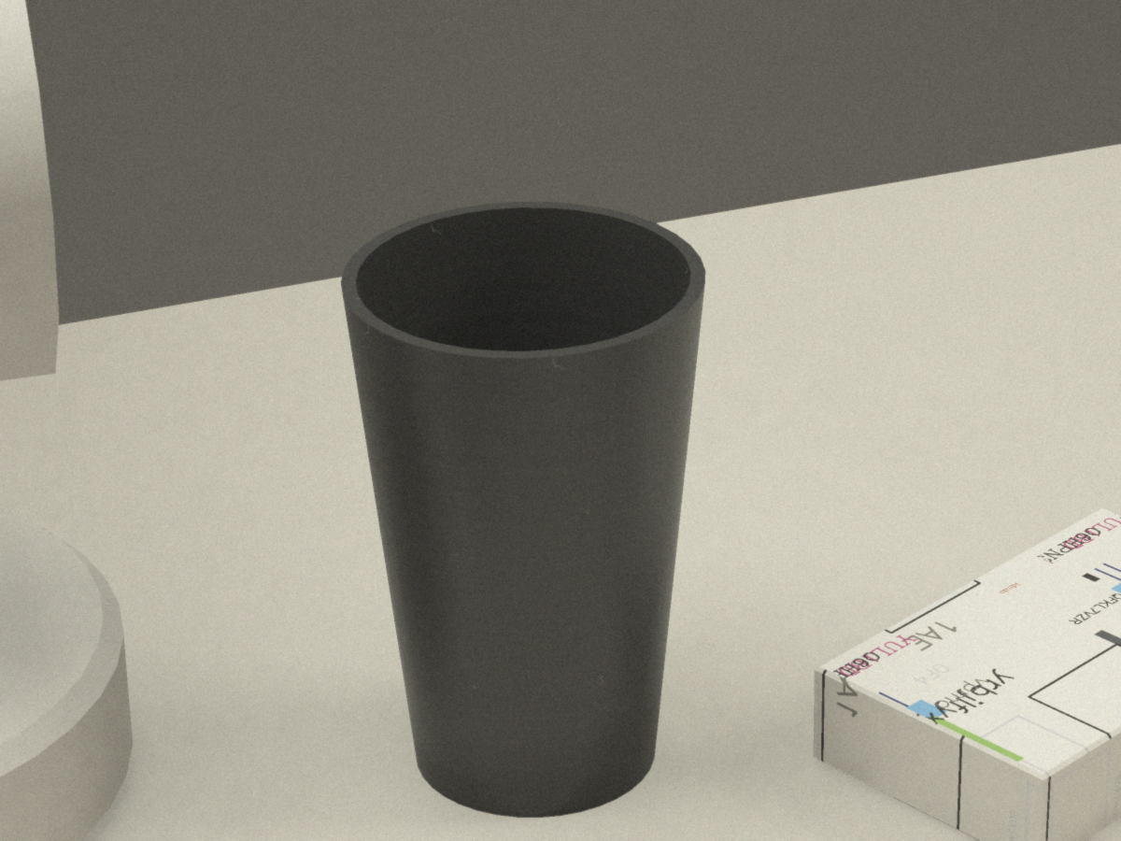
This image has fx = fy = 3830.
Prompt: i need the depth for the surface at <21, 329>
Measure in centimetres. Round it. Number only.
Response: 73

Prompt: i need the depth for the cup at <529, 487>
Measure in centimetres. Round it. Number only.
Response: 75

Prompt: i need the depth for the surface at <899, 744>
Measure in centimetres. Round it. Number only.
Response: 79

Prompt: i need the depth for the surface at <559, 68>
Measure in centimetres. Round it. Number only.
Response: 357

